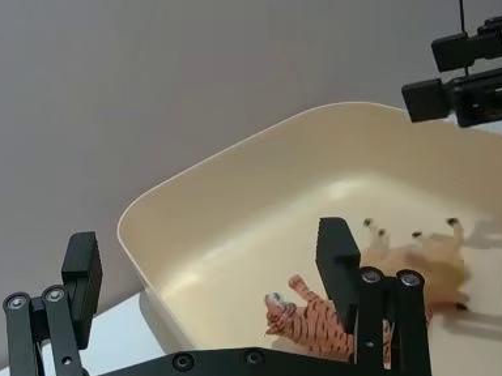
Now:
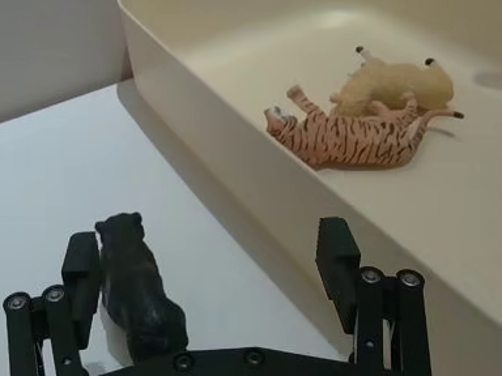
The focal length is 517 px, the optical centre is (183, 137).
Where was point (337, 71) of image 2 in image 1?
hidden
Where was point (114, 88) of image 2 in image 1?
[137, 300]
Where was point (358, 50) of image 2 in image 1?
[367, 223]
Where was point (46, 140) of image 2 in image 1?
hidden
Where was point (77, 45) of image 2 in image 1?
hidden
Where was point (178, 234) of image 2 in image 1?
out of view
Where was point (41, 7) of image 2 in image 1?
[55, 246]
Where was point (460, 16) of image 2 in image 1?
[457, 176]
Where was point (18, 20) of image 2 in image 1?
[37, 262]
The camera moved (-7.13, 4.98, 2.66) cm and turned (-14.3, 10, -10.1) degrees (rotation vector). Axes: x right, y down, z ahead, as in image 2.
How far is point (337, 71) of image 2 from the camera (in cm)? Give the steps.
Match in image 1: hidden, so can't triangulate
Estimated depth ≈ 38.8 cm
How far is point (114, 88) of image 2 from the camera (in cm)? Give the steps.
Match in image 1: (137, 300)
Lens distortion: small
Without the rotation = (137, 300) rotated by (14.3, -10, 10.1) degrees = (31, 151)
Disparity in x = 31 − 114 = -83 px
Pixels from centre = 31 − 183 = -152 px
Depth = (focal length × move right − pixels from centre × move ahead) ÷ disparity = (517 × (-7.13) − (-152) × 2.66) ÷ (-83) = (-3686.21 − (-404.32)) ÷ (-83) = -3281.89 ÷ (-83) = 39.5 cm
